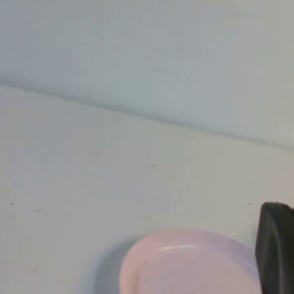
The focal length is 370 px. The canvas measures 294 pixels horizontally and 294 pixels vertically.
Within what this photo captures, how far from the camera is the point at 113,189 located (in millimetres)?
491

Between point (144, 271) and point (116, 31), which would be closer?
point (144, 271)

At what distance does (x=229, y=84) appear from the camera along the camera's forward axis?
2.428 ft

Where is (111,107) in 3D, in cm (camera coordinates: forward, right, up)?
(77.3, -7.4, 8.1)

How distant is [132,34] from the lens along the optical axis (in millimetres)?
704

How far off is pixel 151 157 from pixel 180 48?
234mm

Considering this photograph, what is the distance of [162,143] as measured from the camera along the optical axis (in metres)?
0.687

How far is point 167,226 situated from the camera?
0.442m

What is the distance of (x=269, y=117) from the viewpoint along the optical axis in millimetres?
768

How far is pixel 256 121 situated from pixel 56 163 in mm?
441

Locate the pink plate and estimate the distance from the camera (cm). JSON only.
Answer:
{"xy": [157, 264], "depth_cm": 37.3}

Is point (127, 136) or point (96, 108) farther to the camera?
point (96, 108)

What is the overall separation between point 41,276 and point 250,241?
258 millimetres

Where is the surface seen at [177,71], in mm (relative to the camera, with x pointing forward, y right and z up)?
(733, 61, 147)

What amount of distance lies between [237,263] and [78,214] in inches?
7.24

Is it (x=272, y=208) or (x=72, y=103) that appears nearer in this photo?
(x=272, y=208)

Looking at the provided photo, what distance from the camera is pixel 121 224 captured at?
0.423 metres

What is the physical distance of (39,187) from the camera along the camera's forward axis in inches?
17.86
